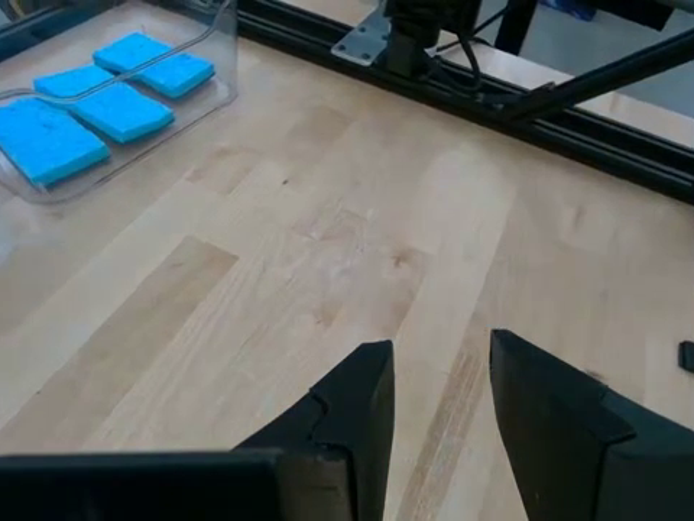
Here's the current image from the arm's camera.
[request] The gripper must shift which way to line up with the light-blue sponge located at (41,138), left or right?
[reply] Left!
